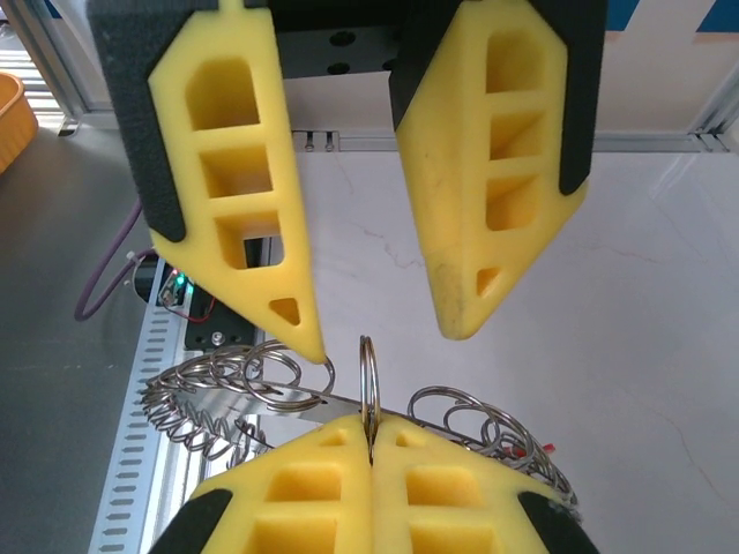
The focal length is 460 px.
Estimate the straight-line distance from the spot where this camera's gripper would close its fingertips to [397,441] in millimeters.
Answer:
14

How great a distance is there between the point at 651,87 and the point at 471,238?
82.3 centimetres

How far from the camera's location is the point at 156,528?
374 mm

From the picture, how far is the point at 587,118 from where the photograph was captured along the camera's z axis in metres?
0.083

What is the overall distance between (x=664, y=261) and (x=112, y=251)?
67.1 centimetres

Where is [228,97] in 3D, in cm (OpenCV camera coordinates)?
(-2.4, -3.1, 7.9)

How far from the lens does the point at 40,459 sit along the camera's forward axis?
39.7cm

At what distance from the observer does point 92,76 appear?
63.1 cm

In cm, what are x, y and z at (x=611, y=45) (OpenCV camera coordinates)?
(35.6, -33.7, 65.4)

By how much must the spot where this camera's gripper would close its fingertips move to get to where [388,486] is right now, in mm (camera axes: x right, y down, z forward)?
(2, -3, -29)

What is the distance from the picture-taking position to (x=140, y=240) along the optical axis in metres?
0.539

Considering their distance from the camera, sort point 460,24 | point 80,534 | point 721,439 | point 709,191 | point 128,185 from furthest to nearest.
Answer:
point 709,191, point 128,185, point 721,439, point 80,534, point 460,24

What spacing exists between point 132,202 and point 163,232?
1.856ft

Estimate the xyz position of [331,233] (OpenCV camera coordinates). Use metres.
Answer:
(-0.044, -0.054, 0.563)

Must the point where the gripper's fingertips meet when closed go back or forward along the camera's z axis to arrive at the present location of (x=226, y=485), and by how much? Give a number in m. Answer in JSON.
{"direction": "back", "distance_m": 0.029}

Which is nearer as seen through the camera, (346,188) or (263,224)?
(263,224)

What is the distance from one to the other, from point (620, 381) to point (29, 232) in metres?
0.688

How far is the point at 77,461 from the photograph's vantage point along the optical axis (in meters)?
0.400

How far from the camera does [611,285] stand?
54.1 centimetres

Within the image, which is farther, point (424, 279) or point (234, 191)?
point (424, 279)

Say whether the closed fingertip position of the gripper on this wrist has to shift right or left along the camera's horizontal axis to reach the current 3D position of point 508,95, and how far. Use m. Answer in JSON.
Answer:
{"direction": "right", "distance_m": 0.024}

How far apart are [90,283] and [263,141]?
51.5 cm

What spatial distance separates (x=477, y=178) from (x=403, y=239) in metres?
0.481

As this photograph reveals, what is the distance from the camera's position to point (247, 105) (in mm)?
82

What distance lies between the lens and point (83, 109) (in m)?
0.655

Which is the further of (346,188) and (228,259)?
(346,188)

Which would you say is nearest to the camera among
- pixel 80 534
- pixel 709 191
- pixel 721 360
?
pixel 80 534
